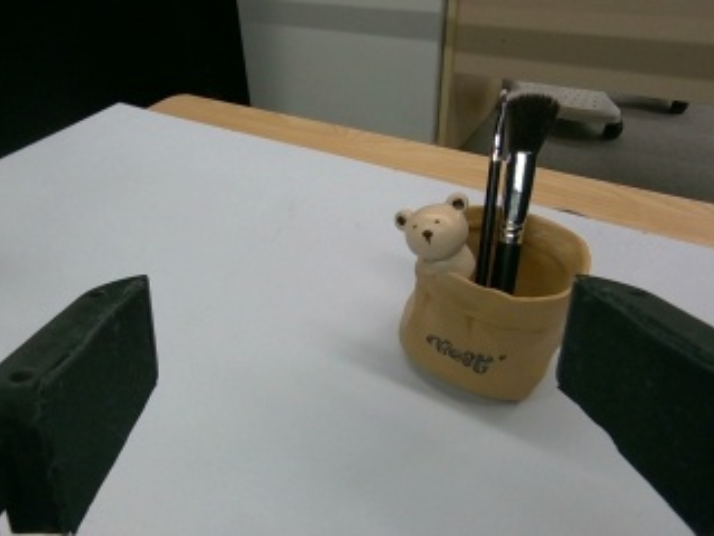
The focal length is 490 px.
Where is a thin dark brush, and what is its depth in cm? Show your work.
Position in the image: (532, 106)
Opposite edges: (533, 94), (533, 152)
Size in pixels = 152 - 94 = 58 px
Actual size ≈ 2.7 cm
Distance from the camera = focal length × actual size / size in pixels = 490 × 2.7 / 58 = 22.8 cm
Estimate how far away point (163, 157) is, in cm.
50.3
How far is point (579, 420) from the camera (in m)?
0.24
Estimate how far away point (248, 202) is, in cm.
42.4
